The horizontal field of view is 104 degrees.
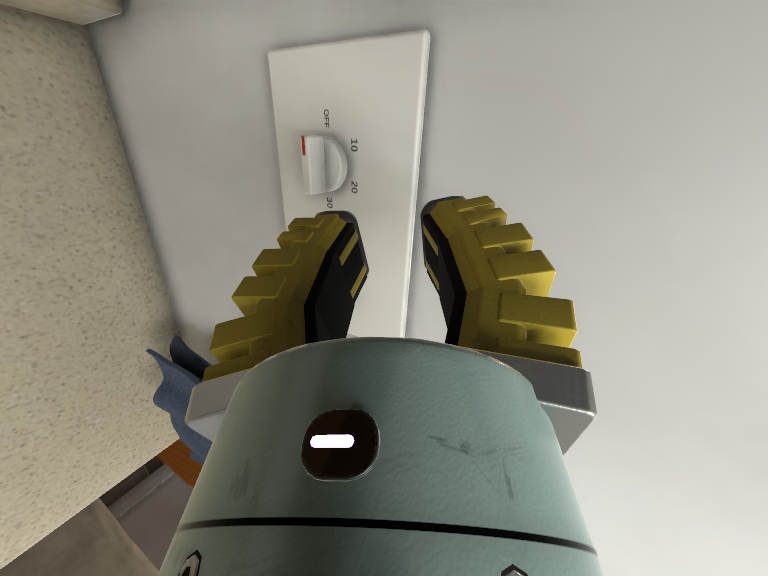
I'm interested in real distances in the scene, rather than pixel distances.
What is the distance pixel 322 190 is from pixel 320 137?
0.033 metres

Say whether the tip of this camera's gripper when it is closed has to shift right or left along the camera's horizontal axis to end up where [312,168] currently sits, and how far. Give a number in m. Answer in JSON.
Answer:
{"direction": "left", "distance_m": 0.050}

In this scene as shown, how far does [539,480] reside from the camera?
39mm

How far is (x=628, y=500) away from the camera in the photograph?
0.655 ft

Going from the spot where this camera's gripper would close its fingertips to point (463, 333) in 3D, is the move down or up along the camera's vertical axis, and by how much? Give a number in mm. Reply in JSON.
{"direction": "down", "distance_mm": 24}

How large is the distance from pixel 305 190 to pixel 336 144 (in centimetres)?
3.6

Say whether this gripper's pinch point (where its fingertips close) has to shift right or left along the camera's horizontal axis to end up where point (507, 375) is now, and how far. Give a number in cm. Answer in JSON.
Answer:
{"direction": "right", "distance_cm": 1.7}

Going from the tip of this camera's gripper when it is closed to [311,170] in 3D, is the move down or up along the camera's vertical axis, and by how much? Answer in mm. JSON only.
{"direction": "up", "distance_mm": 63}

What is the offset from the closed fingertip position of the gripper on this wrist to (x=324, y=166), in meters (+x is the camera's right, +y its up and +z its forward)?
(-0.044, 0.070, 0.087)

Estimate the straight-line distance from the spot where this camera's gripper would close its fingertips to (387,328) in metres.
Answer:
0.132

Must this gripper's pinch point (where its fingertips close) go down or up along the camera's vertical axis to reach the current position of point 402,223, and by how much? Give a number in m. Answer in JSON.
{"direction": "up", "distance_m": 0.030}

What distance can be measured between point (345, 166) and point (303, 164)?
27 mm

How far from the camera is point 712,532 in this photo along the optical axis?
0.180 meters

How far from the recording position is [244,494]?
3.6cm

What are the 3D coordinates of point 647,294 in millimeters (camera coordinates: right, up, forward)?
(136, -3, 154)

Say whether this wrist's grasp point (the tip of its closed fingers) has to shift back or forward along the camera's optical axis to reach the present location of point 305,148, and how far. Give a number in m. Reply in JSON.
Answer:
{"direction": "forward", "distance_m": 0.072}

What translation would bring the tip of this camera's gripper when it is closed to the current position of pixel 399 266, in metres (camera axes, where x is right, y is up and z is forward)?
(0.008, 0.002, 0.097)

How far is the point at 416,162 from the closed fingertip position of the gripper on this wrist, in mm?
92

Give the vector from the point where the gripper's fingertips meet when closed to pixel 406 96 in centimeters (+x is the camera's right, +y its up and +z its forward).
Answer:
(1.0, 9.6, 5.3)

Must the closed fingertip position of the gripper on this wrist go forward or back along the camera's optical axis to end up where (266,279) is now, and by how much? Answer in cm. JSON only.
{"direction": "back", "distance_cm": 2.8}
